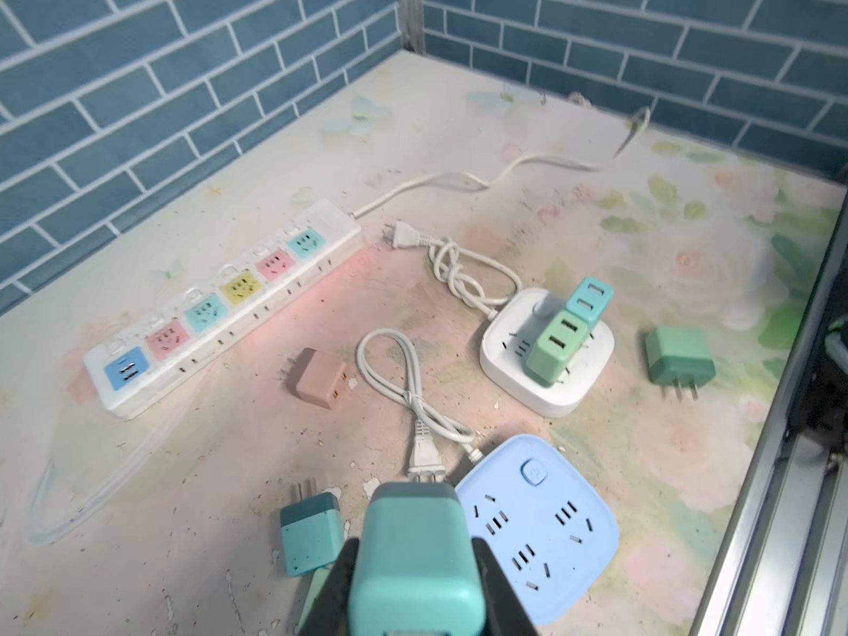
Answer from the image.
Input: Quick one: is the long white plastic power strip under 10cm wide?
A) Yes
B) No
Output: A)
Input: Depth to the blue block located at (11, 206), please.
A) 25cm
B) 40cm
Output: B)
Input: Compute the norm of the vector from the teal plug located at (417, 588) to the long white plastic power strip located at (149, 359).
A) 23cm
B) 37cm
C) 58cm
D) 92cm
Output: B)
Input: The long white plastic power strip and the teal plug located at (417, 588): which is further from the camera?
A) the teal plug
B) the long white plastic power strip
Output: B)
